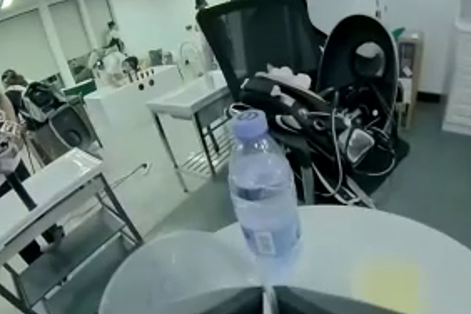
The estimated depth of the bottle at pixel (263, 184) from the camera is 228 millimetres.
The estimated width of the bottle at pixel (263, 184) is 61 millimetres.
